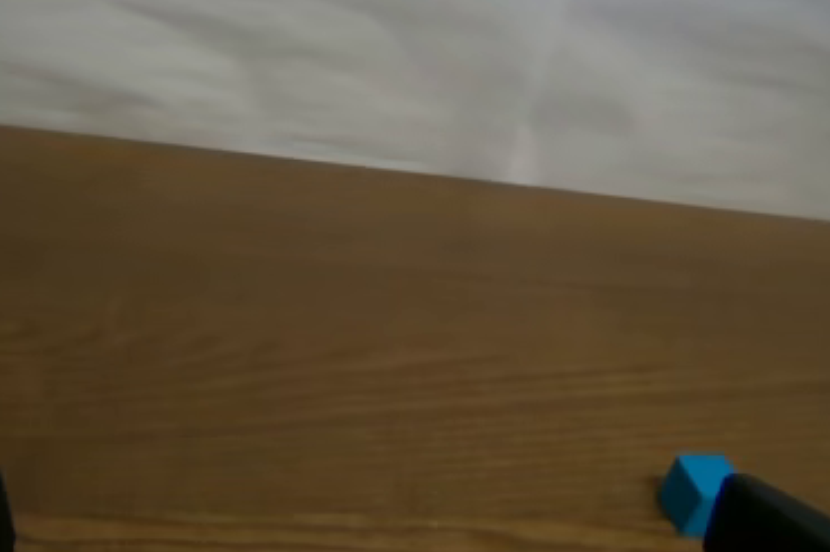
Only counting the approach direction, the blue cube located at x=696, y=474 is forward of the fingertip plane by 0.20 metres.
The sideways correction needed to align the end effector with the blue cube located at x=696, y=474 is 0.15 metres right.
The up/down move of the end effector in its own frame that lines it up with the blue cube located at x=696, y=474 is 0.18 metres down.
